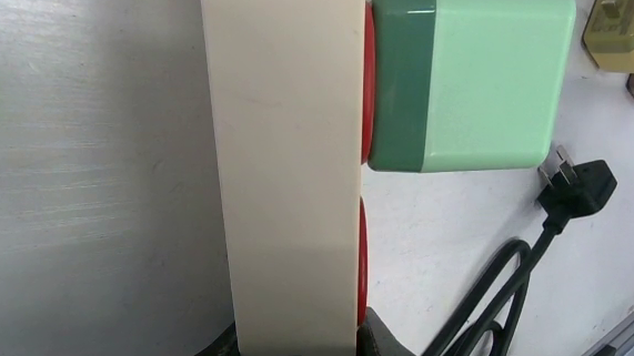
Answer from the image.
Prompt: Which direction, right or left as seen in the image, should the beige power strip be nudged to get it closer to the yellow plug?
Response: right

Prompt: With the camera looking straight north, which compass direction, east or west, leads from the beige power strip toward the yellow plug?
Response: east

